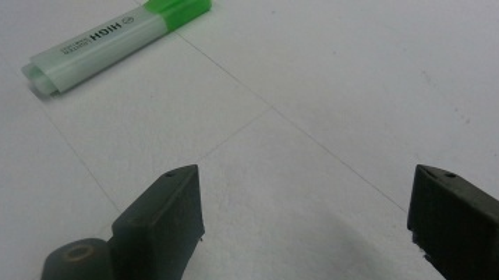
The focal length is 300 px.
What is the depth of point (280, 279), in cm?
12.3
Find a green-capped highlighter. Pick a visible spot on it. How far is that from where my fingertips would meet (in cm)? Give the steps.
Where the fingertips would meet: at (302, 184), depth ≈ 11.2 cm
Green-capped highlighter: at (62, 66), depth ≈ 16.4 cm
Forward = object depth - fingertip depth = 16.4 - 11.2 = 5.2 cm
Right of the fingertips ≈ -12.7 cm
Down from the fingertips ≈ -6.1 cm
Distance = √(forward² + right² + down²) = √(5.2² + (-12.7)² + (-6.1)²) = 15.0 cm
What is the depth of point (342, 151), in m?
0.156
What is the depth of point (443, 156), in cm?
15.5
